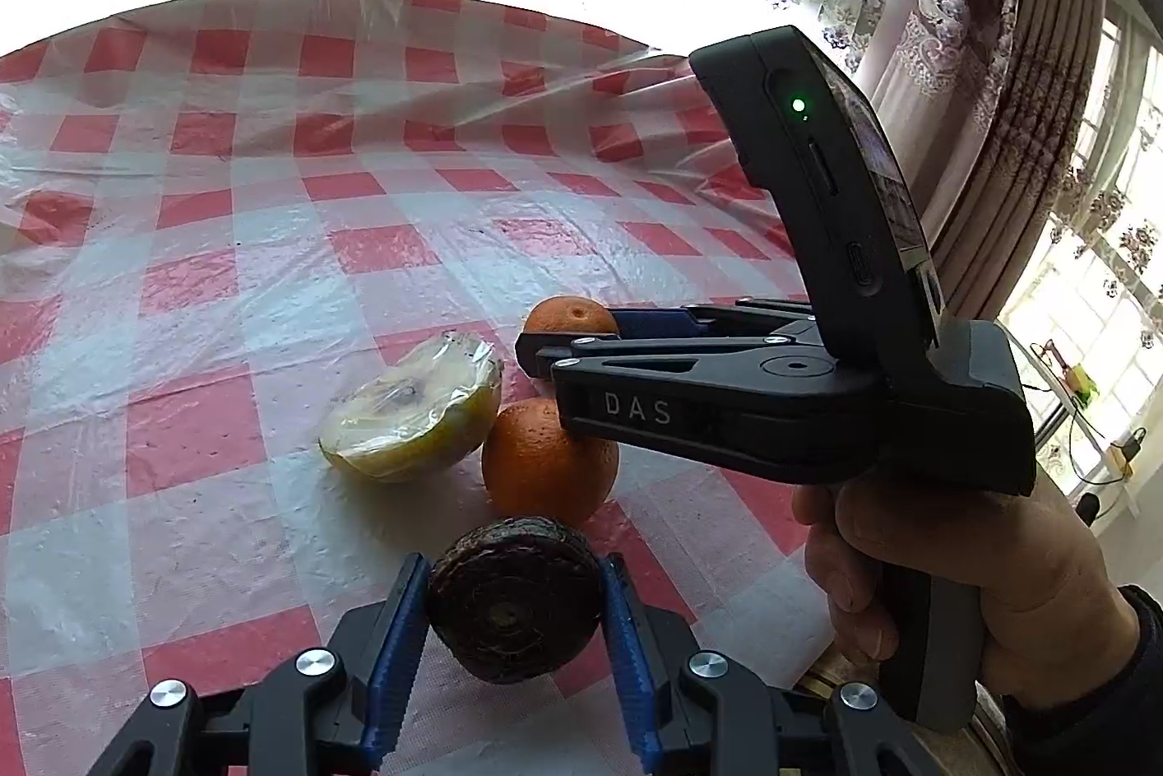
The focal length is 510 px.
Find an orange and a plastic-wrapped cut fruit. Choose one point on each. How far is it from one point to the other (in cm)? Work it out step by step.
Orange: pixel (543, 471), depth ≈ 14.5 cm
Plastic-wrapped cut fruit: pixel (428, 411), depth ≈ 13.9 cm
Gap across the image ≈ 3.6 cm
Depth gap = 14.5 - 13.9 = 0.6 cm
Distance = √(gap across the image² + depth gap²) = √(3.6² + 0.6²) = 3.6 cm
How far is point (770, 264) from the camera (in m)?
0.42
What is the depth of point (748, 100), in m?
0.08
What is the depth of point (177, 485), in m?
0.15
